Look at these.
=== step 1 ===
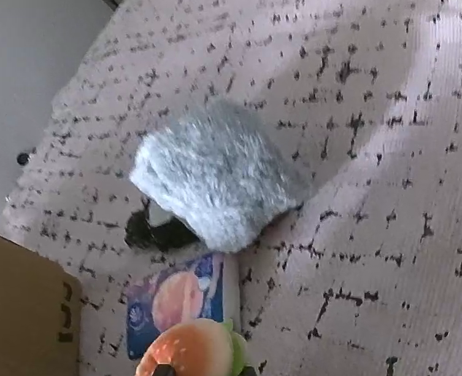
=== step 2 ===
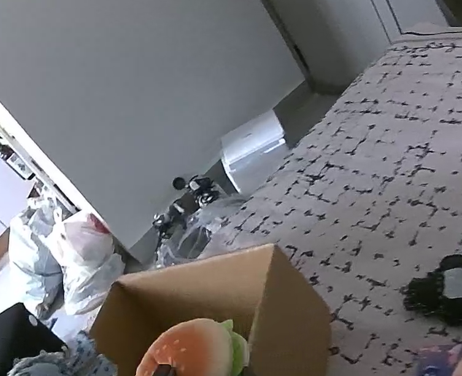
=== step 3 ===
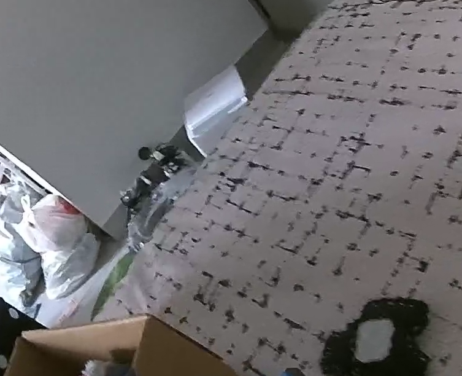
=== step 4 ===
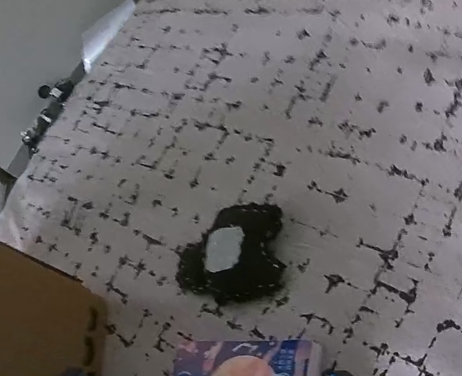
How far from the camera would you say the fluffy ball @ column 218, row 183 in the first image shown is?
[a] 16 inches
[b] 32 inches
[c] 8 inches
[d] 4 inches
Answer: c
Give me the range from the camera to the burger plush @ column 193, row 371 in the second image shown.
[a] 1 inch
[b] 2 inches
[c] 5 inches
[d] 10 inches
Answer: c
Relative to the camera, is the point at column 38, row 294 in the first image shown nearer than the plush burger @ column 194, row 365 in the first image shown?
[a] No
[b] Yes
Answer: a
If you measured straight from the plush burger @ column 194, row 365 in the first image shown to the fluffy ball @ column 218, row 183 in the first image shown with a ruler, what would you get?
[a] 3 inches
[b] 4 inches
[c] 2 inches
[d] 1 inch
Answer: b
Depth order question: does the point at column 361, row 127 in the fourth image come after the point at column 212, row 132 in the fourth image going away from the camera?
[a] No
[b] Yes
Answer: a
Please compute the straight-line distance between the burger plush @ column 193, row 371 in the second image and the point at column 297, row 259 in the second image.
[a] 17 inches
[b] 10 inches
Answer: b
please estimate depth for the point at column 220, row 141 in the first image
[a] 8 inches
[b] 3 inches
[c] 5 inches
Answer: a
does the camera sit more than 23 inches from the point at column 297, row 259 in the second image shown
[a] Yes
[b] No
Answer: b
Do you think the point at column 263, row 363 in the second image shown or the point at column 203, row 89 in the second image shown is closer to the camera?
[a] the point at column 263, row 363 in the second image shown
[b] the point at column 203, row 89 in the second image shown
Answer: a
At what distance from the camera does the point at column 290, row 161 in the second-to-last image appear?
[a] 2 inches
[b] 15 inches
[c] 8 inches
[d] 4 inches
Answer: b
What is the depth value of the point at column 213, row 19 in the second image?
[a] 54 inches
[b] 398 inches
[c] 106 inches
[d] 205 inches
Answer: a
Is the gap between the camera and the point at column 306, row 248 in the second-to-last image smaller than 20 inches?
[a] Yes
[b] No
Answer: a
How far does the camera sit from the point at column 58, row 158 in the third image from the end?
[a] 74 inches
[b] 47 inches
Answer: b
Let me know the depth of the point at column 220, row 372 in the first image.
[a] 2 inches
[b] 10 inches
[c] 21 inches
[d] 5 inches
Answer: d
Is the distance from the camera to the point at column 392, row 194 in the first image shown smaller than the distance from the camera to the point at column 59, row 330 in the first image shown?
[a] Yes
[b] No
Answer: a
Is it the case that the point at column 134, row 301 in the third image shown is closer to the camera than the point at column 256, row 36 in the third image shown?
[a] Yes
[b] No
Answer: a
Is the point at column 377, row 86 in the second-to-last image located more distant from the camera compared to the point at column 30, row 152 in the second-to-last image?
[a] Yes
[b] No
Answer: b
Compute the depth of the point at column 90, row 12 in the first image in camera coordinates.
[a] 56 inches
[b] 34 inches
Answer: a
